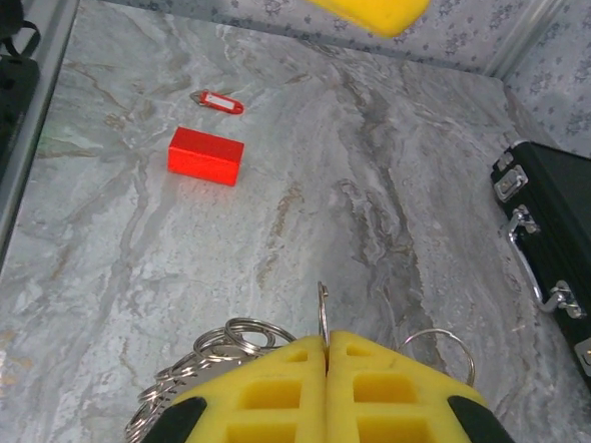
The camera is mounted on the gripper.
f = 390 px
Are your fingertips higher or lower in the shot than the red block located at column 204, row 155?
Lower.
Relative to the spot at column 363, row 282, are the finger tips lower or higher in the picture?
Lower.
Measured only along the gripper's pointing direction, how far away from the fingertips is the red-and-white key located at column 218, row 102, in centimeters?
36.3 cm.
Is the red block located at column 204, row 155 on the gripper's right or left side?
Left.
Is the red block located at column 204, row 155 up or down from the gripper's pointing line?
Down.
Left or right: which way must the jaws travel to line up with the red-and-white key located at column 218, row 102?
Left.
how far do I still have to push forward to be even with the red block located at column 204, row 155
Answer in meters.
0.247 m.
